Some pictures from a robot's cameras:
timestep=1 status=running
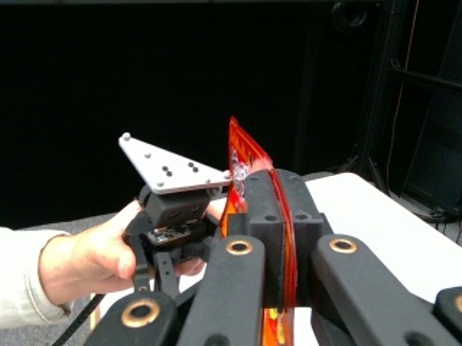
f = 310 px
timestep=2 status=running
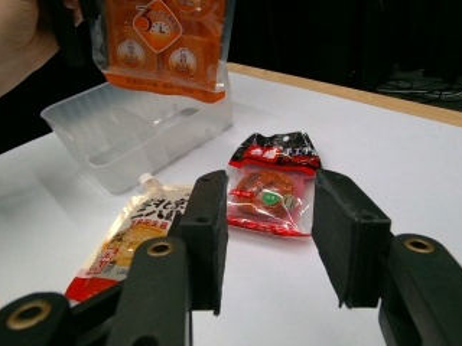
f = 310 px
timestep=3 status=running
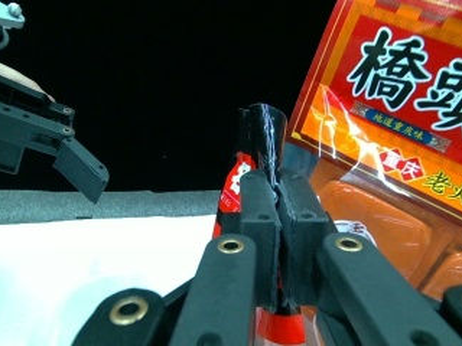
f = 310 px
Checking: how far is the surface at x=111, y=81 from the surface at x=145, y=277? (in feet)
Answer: 3 ft
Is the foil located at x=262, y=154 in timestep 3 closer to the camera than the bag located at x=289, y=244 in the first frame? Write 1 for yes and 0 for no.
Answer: 0
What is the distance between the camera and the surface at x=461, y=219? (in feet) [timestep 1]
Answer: 5 ft
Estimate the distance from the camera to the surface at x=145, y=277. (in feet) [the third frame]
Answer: 1 ft
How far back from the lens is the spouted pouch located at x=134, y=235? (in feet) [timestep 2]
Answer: 1 ft
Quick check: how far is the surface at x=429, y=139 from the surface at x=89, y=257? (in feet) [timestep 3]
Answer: 1 ft
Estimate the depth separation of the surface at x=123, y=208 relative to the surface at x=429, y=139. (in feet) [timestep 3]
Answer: 4 ft
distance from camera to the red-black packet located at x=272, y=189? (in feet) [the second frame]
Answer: 1 ft
